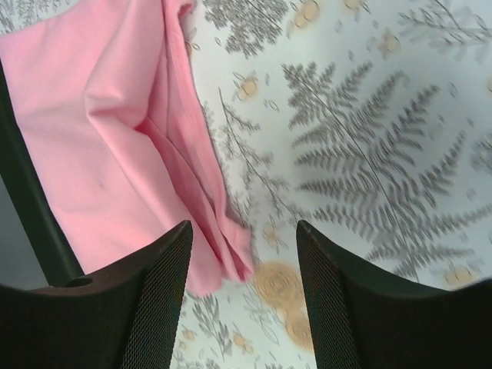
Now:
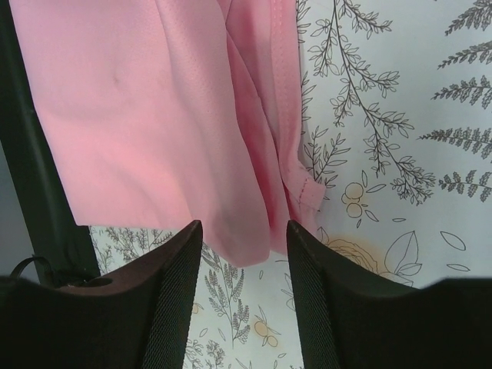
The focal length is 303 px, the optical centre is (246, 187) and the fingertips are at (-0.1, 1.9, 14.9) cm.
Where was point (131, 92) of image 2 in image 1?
[112, 191]
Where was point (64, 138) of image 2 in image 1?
[74, 225]
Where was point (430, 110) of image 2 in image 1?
[295, 172]
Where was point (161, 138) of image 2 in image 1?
[138, 216]
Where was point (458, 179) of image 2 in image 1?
[323, 212]
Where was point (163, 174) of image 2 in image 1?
[145, 238]
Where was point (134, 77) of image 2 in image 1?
[112, 182]
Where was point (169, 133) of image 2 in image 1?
[142, 211]
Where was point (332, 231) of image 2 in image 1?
[264, 259]
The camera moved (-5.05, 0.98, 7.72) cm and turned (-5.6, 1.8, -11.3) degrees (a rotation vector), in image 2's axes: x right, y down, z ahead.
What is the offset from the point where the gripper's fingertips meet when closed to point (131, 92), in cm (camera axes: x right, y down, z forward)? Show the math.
Same point in image 1: (112, 191)
Lens distortion: small
Corrected for the turn = (112, 191) rotated by (5.6, -1.8, 11.3) degrees = (104, 133)
Parallax in y = 133 - 92 = 41 px
Pixels from centre = 133 - 187 = -54 px
Depth = (focal length × move down - pixels from centre × move ahead) / parallax = (303 × 0.98 - (-54) × 7.72) / 41 = (296.94 - (-416.88)) / 41 = 713.82 / 41 = 17.4 cm
Right of the camera = (x - centre x) × depth / focal length = (131 - 246) × 17.4 / 303 = -6.6 cm
Down from the camera = (y - centre y) × depth / focal length = (92 - 187) × 17.4 / 303 = -5.5 cm
From the fingertips = (right, down, depth) - fingertips = (-6.6, -5.5, 17.4) - (-0.1, 1.9, 14.9) = (-6.5, -7.4, 2.5) cm
Is that point where the fingertips would close? no
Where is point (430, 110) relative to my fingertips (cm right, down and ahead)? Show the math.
Same point in image 1: (295, 172)
Lens distortion: small
Corrected for the turn = (295, 172) rotated by (5.6, -1.8, 11.3) degrees = (291, 151)
Parallax in x = 291 - 430 = -139 px
Pixels from centre = 291 - 246 = 45 px
Depth = (focal length × move right - pixels from centre × move ahead) / parallax = (303 × (-5.05) - 45 × 7.72) / (-139) = (-1530.15 - 347.4) / (-139) = -1877.55 / (-139) = 13.5 cm
Right of the camera = (x - centre x) × depth / focal length = (430 - 246) × 13.5 / 303 = 8.2 cm
Down from the camera = (y - centre y) × depth / focal length = (110 - 187) × 13.5 / 303 = -3.4 cm
From the fingertips = (right, down, depth) - fingertips = (8.2, -3.4, 13.5) - (-0.1, 1.9, 14.9) = (8.3, -5.3, -1.4) cm
Is that point where the fingertips would close? no
